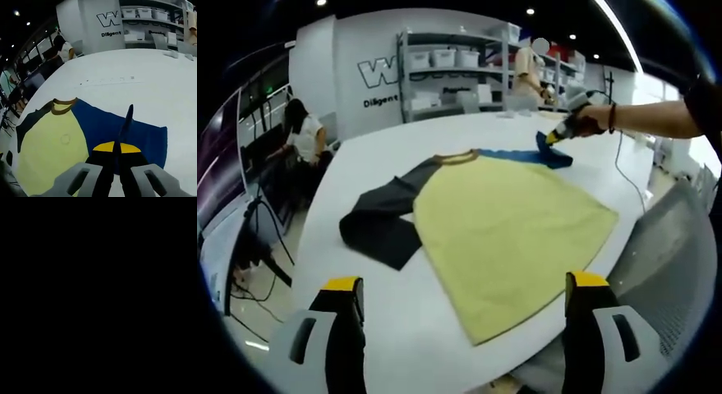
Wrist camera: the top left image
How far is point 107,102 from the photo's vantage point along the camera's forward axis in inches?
10.53

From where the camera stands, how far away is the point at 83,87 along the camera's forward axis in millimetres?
373

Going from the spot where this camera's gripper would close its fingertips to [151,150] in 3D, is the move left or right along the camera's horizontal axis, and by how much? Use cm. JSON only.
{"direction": "right", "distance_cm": 6.1}

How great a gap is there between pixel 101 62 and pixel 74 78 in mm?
225

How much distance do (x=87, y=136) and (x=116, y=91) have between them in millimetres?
175

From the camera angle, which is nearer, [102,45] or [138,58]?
[138,58]

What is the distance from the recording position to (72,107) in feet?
0.947

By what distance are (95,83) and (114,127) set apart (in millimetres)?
224

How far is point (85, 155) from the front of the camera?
0.520 ft

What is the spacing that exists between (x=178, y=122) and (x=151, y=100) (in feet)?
0.339

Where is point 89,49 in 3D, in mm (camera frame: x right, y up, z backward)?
(-334, 1442, -2300)

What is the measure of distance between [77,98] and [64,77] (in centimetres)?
32.2

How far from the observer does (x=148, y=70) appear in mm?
348

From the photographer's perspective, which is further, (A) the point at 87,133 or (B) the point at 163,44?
(B) the point at 163,44

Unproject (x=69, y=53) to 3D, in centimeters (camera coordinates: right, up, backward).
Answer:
(-64.1, 91.9, -157.8)

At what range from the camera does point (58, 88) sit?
1.473ft

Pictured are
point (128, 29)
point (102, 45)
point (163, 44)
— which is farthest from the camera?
point (102, 45)

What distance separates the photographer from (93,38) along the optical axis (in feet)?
6.742

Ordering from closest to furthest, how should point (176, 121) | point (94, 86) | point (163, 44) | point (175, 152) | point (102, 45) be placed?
point (175, 152), point (176, 121), point (94, 86), point (163, 44), point (102, 45)

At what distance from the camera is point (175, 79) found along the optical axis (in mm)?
254

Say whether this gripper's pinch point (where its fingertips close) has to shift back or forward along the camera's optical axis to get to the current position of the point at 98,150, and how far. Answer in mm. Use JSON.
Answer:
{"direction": "back", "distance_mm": 39}

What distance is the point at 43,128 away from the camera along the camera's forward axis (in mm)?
263

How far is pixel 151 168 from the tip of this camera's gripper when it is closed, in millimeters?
80

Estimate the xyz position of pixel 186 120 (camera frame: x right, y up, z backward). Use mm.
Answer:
(226, -56, -134)

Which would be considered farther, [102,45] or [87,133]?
[102,45]

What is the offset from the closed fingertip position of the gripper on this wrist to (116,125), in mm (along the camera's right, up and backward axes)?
(7, -2, -76)

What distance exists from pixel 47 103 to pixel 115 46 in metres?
2.356
